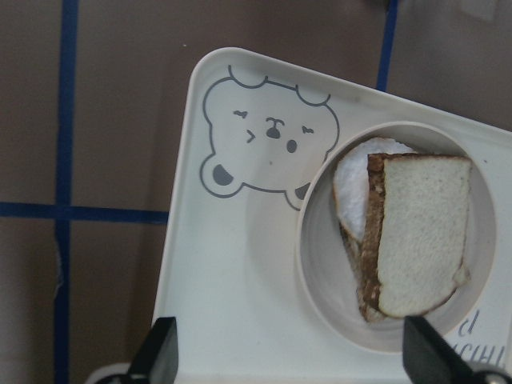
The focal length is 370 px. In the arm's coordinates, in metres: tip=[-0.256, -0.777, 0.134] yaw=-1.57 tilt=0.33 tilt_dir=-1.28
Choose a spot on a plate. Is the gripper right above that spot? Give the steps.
Plate: pixel (328, 279)
Where the gripper would land: (221, 264)
Error right in the image ≈ 0.092 m
Error up in the image ≈ -0.021 m
Image right, in the arm's axes = (cos(yaw), sin(yaw)) = (cos(-1.57), sin(-1.57)) = (0.001, -1.000)
Image up, in the arm's axes = (-sin(yaw), cos(yaw)) = (1.000, 0.001)
Move = error right * image right + error up * image up = 0.092 * (0.001, -1.000) + (-0.021) * (1.000, 0.001) = (-0.021, -0.092) m
Goal = tip + move = (-0.256, -0.777) + (-0.021, -0.092) = (-0.277, -0.869) m
Distance to move = sqrt((-0.021)^2 + (-0.092)^2) = 0.094 m
Lined up (within 0.02 m)? 0.094 >= 0.02, so no
